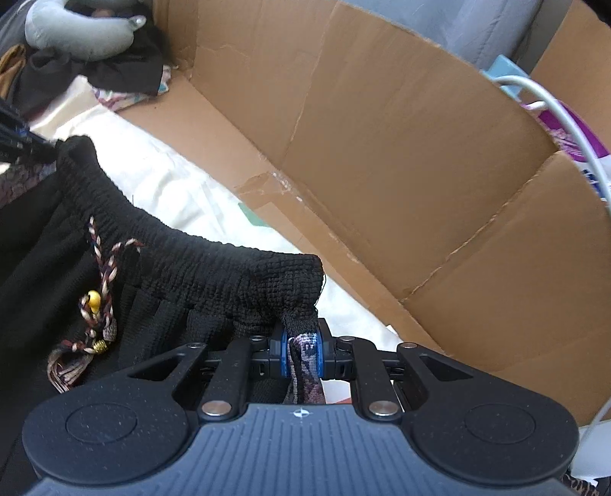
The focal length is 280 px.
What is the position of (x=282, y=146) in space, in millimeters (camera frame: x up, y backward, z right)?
(145, -347, -28)

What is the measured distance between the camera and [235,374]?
69 mm

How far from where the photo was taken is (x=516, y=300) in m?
0.184

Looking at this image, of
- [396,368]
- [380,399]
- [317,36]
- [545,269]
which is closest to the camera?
[380,399]

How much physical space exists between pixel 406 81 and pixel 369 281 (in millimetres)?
193

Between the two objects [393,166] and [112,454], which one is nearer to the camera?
[112,454]

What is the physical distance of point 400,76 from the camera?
7.38 inches

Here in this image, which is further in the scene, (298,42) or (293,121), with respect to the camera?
(293,121)

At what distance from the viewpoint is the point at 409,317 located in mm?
274

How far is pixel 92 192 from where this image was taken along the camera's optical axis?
132 millimetres

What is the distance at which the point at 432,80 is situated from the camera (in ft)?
0.550

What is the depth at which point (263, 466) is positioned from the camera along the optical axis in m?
0.039

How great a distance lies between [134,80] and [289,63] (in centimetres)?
26.0

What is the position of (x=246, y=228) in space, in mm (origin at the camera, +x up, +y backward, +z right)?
(27, -254, -53)

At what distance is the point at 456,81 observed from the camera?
152mm

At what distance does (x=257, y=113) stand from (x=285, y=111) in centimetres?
6.2

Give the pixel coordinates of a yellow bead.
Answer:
[93,301]

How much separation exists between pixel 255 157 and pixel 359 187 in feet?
0.437
